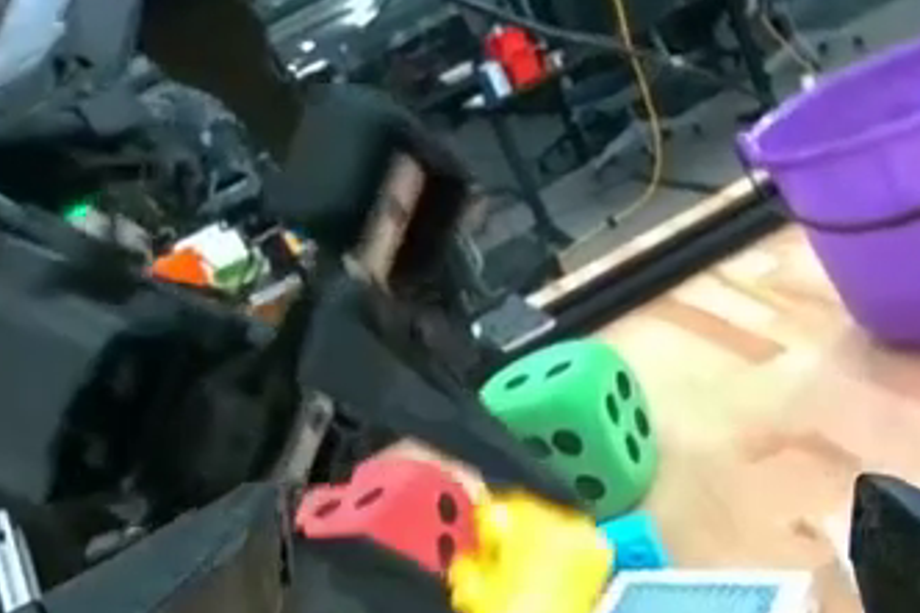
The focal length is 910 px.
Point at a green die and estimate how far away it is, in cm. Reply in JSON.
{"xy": [566, 398], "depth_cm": 46.4}
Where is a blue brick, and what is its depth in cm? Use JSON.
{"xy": [638, 553], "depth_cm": 40.3}
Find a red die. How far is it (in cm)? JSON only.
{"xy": [400, 506], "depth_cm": 43.9}
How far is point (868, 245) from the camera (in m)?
0.453
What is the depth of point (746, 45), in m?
4.083
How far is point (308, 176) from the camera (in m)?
0.220
